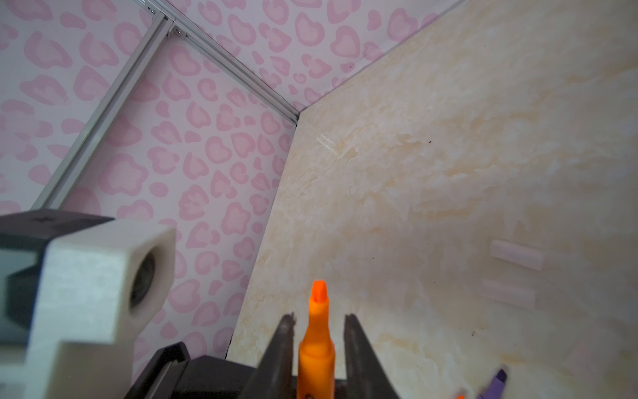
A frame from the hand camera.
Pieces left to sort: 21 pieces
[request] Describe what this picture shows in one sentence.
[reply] A bright orange object with a narrow tip is held between dark gripper fingers over a beige marbled surface, with heart-patterned pink walls behind.
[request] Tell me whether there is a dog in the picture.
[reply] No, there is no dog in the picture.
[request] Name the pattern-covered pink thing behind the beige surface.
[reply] A wall or panel with hearts
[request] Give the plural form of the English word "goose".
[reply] The plural of "goose" is "geese".
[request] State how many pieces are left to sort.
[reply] There are 21 pieces left to sort.
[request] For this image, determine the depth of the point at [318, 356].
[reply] around 7.9 cm
